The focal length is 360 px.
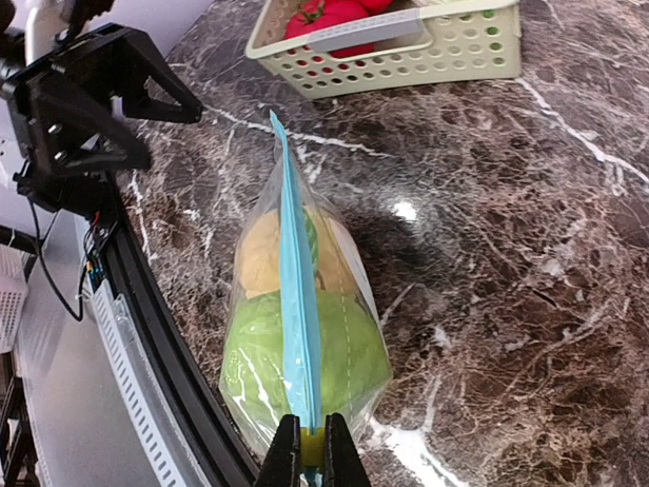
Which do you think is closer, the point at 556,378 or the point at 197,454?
the point at 556,378

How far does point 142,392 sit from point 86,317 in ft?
0.606

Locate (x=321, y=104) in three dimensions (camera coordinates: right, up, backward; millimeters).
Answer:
(-2, 126, -314)

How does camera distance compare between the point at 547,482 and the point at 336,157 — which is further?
the point at 336,157

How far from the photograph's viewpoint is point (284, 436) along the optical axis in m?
0.078

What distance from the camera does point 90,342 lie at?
15.98 inches

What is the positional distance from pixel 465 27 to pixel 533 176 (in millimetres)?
104

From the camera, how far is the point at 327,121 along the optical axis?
1.001ft

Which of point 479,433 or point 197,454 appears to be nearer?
point 479,433

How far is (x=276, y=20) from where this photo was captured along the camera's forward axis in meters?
0.278

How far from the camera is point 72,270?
49.9 centimetres

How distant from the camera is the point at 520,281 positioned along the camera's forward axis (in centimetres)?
19.2

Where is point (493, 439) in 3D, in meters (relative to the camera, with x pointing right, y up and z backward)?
(0.099, -0.112, -0.172)

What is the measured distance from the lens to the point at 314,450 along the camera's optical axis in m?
0.088

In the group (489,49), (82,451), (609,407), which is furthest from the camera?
(82,451)

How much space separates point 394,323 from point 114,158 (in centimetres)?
19.6

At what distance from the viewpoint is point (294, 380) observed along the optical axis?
105 mm

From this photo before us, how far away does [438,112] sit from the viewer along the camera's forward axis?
0.253 metres

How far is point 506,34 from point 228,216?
0.276m

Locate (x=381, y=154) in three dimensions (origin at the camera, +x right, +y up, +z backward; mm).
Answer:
(44, 67, -267)

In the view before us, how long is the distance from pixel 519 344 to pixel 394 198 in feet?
0.424

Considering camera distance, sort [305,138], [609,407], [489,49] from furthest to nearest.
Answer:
[305,138] → [489,49] → [609,407]

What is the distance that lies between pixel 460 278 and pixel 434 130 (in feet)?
0.367
